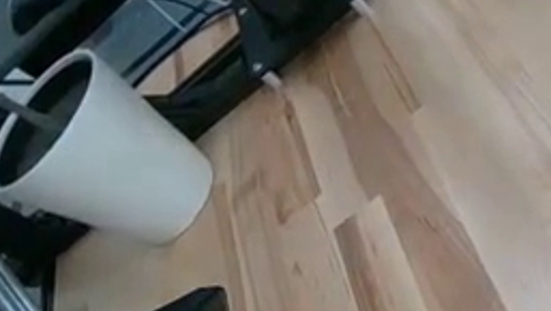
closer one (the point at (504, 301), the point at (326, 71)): point at (504, 301)
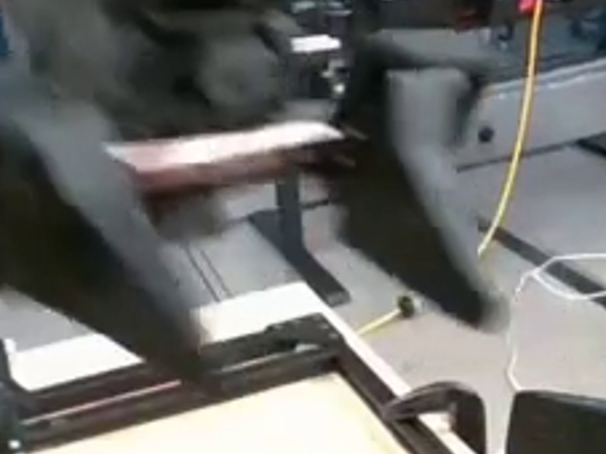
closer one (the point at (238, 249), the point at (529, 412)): point at (529, 412)
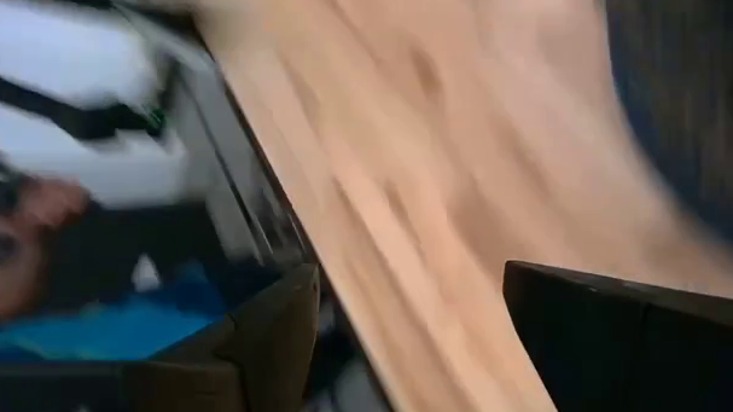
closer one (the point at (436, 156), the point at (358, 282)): point at (436, 156)
